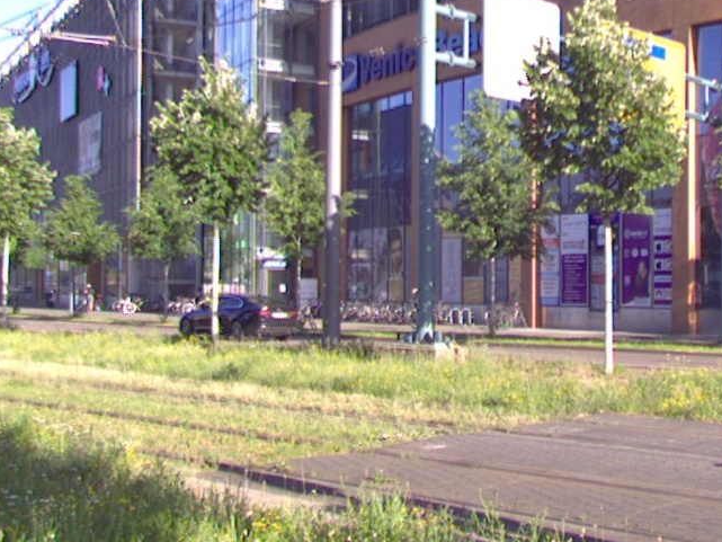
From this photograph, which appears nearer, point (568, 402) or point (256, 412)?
point (256, 412)

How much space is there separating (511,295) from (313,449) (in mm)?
34260

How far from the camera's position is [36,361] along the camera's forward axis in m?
25.7

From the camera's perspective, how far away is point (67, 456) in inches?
396

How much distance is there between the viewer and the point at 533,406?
595 inches

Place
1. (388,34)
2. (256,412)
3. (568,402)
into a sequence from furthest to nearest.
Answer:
(388,34) → (568,402) → (256,412)

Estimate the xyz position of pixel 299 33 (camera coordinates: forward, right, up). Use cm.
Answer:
(6207, -322, 1263)

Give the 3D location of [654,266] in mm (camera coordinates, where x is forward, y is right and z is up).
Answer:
(38994, 10449, 143)

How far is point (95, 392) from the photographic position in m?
18.6

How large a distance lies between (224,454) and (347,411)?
360 cm

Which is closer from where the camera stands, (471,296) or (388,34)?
(471,296)

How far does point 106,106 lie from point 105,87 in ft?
13.4

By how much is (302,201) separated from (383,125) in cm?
1660

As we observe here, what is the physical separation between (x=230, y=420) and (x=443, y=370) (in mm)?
6522

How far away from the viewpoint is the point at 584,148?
16956 millimetres

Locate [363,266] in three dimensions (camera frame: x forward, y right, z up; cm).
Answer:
(5515, 21, 23)

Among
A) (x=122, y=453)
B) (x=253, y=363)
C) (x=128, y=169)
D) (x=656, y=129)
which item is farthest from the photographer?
(x=128, y=169)

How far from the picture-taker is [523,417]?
46.3 feet

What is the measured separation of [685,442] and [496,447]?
2197 mm

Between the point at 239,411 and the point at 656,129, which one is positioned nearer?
the point at 239,411

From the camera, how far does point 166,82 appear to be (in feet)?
230

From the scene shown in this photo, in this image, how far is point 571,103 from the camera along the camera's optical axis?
55.7ft

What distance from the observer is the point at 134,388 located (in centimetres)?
1898
